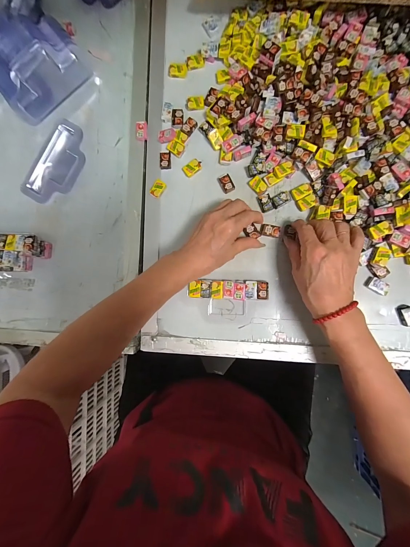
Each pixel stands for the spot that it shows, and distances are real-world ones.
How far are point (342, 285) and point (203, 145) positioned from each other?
283 millimetres

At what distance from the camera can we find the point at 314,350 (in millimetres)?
333

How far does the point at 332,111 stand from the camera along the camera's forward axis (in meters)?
0.309

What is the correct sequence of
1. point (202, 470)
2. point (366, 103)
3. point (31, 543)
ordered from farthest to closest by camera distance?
point (366, 103) > point (202, 470) > point (31, 543)

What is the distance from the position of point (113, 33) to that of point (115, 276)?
1.366 feet

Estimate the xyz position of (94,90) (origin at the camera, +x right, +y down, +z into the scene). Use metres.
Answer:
(-0.188, -0.313, 0.400)

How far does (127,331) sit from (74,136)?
13.38 inches

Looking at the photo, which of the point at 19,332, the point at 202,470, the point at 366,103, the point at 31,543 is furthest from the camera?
the point at 19,332

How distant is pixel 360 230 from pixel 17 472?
0.401 m

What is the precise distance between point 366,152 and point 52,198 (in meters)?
0.487

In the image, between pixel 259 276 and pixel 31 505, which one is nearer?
pixel 31 505

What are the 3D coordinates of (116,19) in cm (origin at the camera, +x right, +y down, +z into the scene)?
(-15.2, -43.6, 40.4)

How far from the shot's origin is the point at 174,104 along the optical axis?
1.216ft

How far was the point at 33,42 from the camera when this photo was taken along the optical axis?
32.7 centimetres

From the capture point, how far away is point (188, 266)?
0.957ft

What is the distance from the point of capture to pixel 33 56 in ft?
1.092

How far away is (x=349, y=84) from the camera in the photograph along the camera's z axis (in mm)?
322

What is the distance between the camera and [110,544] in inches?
6.25

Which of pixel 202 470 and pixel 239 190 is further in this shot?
pixel 239 190

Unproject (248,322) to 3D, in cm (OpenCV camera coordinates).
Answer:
(6.4, 7.3, 35.0)

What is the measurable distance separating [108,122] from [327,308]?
1.433ft

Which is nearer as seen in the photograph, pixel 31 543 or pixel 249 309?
pixel 31 543

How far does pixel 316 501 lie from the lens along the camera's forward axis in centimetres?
21.2
